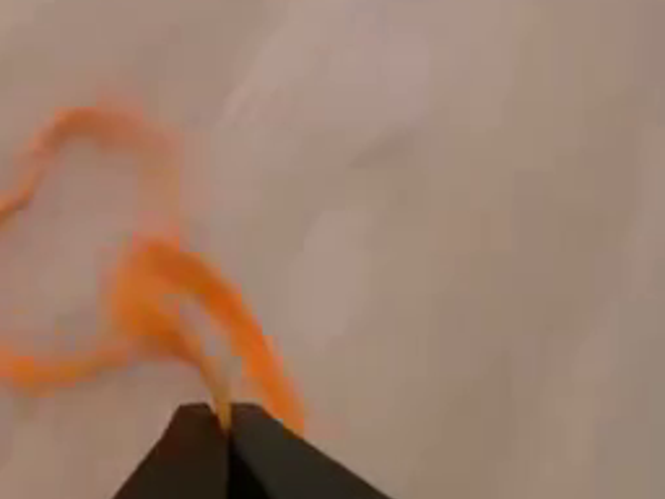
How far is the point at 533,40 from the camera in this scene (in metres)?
0.21

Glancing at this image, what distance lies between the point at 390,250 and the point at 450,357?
25mm

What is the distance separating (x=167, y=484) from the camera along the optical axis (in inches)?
3.07

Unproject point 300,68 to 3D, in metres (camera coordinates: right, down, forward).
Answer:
(-0.008, -0.039, 0.187)

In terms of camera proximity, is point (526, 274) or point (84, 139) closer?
point (84, 139)

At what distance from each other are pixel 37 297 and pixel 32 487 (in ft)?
0.12

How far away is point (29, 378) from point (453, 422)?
86 mm

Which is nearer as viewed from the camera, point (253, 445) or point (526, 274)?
point (253, 445)

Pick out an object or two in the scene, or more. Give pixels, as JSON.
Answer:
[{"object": "orange rubber band", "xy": [61, 263]}]

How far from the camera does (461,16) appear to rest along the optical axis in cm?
20.4

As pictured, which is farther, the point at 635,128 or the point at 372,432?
the point at 635,128

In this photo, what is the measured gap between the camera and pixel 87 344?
0.16m

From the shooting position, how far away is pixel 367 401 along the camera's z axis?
17.3 cm

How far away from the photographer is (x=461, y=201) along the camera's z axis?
0.629 feet

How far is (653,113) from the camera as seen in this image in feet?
0.70

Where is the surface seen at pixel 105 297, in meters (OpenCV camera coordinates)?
(-0.044, 0.009, 0.160)

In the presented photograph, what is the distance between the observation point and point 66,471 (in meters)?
0.15

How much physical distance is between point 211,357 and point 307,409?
22 millimetres
